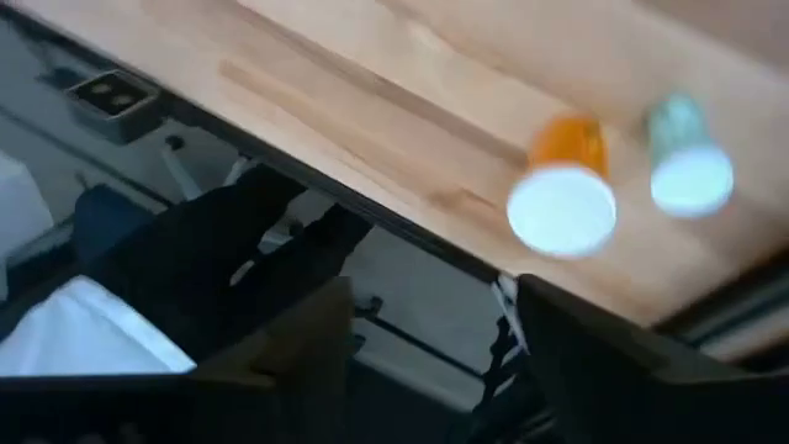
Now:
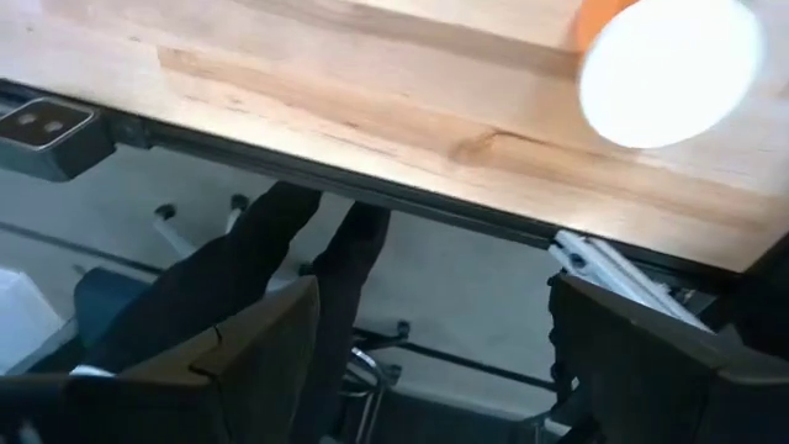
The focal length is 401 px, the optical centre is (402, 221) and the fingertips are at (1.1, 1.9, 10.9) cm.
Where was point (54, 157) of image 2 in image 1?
[120, 127]
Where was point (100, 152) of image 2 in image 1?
[153, 124]
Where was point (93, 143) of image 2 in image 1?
[150, 119]
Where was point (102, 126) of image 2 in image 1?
[159, 103]
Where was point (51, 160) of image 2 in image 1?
[117, 130]
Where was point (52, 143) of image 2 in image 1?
[120, 115]
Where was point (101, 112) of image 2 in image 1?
[159, 92]
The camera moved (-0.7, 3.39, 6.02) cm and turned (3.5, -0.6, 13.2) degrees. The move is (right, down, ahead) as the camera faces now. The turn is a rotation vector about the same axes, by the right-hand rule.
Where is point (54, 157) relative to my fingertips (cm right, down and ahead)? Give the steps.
Same point in image 1: (120, 127)
Lens distortion: small
With the camera's turn undone = (120, 127) rotated by (-3.5, 0.6, -13.2) degrees = (117, 218)
Shift in x = 117 - 54 = 63 px
Pixels from centre = 117 - 402 = -285 px
Depth = (focal length × move right - pixels from centre × move ahead) / shift = (401 × (-0.7) - (-285) × 6.02) / 63 = (-280.7 - (-1715.7)) / 63 = 1435 / 63 = 22.8 cm
Right of the camera ≈ -20.1 cm
Down from the camera ≈ -3.7 cm
From the fingertips = (right, down, depth) - fingertips = (-20.1, -3.7, 22.8) - (1.1, 1.9, 10.9) = (-21.2, -5.6, 11.9) cm
Is that point where the fingertips would close? no
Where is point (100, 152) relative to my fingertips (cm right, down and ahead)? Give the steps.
Same point in image 1: (153, 124)
Lens distortion: small
With the camera's turn undone = (153, 124) rotated by (-3.5, 0.6, -13.2) degrees = (148, 208)
Shift in y = 208 - 152 = 56 px
Pixels from centre = 208 - 221 = -13 px
Depth = (focal length × move down - pixels from centre × move ahead) / shift = (401 × 3.39 - (-13) × 6.02) / 56 = (1359.39 - (-78.26)) / 56 = 1437.65 / 56 = 25.7 cm
Right of the camera ≈ -19.7 cm
Down from the camera ≈ -4.5 cm
From the fingertips = (right, down, depth) - fingertips = (-19.7, -4.5, 25.7) - (1.1, 1.9, 10.9) = (-20.8, -6.4, 14.8) cm
Is that point where the fingertips would close? no
